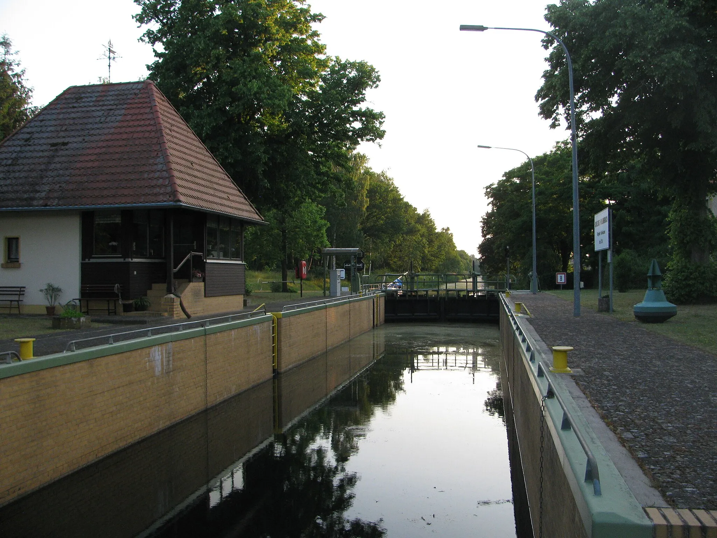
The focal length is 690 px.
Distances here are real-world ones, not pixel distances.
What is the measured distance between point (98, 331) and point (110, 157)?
6.58 meters

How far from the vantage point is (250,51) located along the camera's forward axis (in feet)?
88.7

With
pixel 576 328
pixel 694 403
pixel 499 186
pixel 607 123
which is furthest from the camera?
pixel 499 186

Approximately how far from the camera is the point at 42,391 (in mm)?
8289

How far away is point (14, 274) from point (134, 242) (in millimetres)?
3406

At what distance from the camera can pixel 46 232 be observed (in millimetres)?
18625

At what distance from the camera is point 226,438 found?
11766mm

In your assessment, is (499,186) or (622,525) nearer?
(622,525)

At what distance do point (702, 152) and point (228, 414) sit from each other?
20.0m

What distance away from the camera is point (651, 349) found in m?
12.3

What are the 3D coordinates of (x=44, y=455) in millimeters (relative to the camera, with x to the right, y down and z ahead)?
(-3753, 2227, 8281)

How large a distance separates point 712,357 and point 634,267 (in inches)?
1167

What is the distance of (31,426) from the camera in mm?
8016

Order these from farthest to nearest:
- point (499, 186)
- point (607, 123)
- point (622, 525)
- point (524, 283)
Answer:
point (499, 186) > point (524, 283) > point (607, 123) > point (622, 525)

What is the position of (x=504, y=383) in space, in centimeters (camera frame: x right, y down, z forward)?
(385, 302, 1828)

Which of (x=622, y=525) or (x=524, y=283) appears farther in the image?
(x=524, y=283)

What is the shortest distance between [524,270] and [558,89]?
27.7m

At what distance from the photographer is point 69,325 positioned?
49.8 feet

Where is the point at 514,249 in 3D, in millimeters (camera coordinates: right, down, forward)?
(12364, -1512, 54844)

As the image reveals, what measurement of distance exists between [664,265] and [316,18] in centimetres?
2456

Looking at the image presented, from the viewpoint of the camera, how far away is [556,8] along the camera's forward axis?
960 inches

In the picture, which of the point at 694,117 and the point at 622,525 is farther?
the point at 694,117

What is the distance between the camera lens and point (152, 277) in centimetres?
1905
